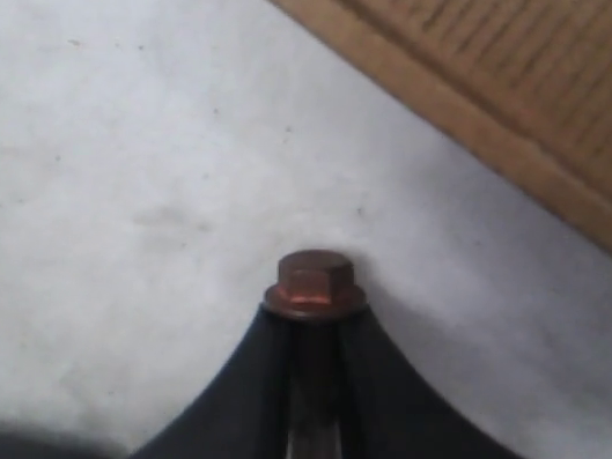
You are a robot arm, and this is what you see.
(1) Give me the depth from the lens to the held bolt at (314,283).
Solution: approximately 11.3cm
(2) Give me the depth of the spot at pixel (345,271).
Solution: approximately 11.7cm
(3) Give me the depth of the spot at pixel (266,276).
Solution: approximately 12.9cm
